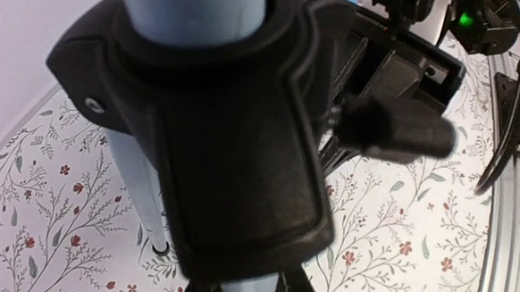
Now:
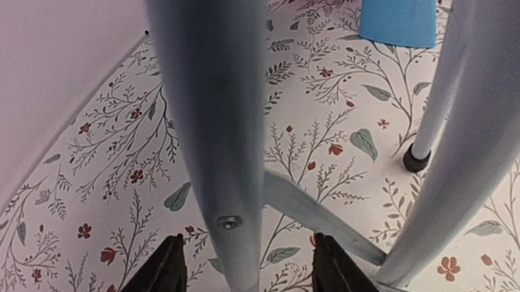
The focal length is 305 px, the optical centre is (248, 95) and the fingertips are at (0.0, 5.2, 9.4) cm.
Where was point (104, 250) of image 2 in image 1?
[76, 184]
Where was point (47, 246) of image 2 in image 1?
[37, 175]
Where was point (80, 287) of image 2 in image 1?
[57, 205]
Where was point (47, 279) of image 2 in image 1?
[35, 197]
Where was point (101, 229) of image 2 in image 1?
[76, 171]
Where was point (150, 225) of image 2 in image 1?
[107, 174]
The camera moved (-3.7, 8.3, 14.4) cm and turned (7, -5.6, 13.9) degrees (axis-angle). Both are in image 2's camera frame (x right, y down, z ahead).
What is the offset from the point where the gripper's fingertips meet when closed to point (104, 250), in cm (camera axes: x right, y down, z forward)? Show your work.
Match in image 1: (76, 184)
Lens distortion: too large to triangulate
Depth: about 21.5 cm
Right of the camera: about -12.2 cm
Down from the camera: about 13.0 cm
Offset = (right, down, depth) - fingertips = (-12.2, 13.0, 21.5) - (0.0, 5.2, 9.4) = (-12.2, 7.8, 12.1) cm
Between the fingers? no
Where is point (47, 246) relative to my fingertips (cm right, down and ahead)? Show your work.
Match in image 1: (37, 175)
Lens distortion: too large to triangulate
Depth: about 22.6 cm
Right of the camera: about -19.4 cm
Down from the camera: about 14.5 cm
Offset = (right, down, depth) - fingertips = (-19.4, 14.5, 22.6) - (0.0, 5.2, 9.4) = (-19.4, 9.3, 13.2) cm
Between the fingers? no
